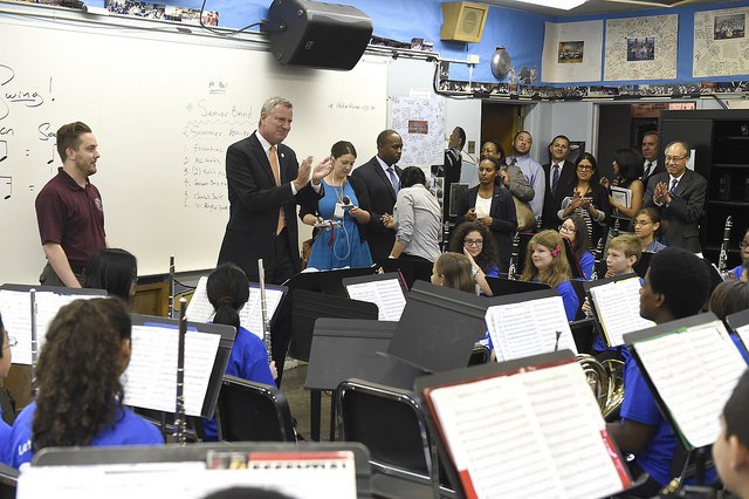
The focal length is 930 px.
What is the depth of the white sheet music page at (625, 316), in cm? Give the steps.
Opposite edges: (605, 279), (622, 345)
Real size ≈ 30.0 cm
Size in the image = √((622 - 605)² + (345 - 279)²) = 68 px
Depth = focal length · real size / size in the image = 930 · 30.0 / 68 = 410.3 cm
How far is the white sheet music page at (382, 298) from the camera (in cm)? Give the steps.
Opposite edges: (349, 297), (405, 297)
Real size ≈ 27.0 cm
Size in the image = 405 - 349 = 56 px
Depth = focal length · real size / size in the image = 930 · 27.0 / 56 = 448.4 cm
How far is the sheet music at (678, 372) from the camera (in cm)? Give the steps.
Opposite edges: (648, 327), (712, 444)
Real size ≈ 35.3 cm
Size in the image = √((712 - 648)² + (444 - 327)²) = 133 px
Depth = focal length · real size / size in the image = 930 · 35.3 / 133 = 246.8 cm
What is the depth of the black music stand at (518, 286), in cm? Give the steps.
Opposite edges: (489, 286), (550, 289)
Real size ≈ 30.9 cm
Size in the image = √((550 - 489)² + (289 - 286)²) = 61 px
Depth = focal length · real size / size in the image = 930 · 30.9 / 61 = 471.1 cm
